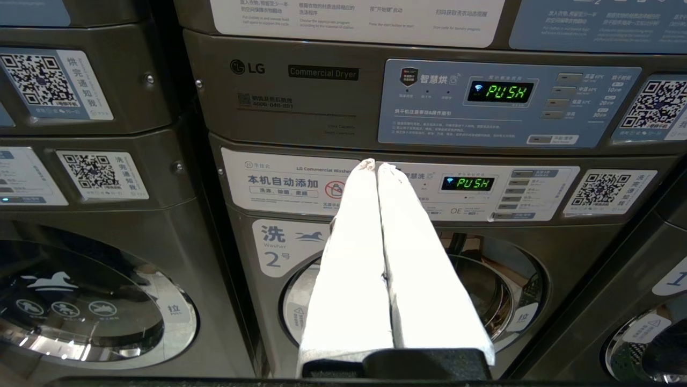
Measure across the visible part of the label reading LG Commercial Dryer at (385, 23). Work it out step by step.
True size ≈ 28.5 cm
Endpoints: (214, 23), (497, 23)
Size in the image = 497 − 214 = 283 px
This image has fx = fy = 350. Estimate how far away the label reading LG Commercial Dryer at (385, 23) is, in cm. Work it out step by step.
Depth = focal length × true size / size in the image = 350 × 28.5 / 283 = 35.2 cm
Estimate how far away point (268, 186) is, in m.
0.501
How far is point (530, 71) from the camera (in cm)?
37.9
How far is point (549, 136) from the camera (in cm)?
43.3
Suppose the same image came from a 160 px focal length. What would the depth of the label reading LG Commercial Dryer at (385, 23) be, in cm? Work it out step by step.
Depth = focal length × true size / size in the image = 160 × 28.5 / 283 = 16.1 cm
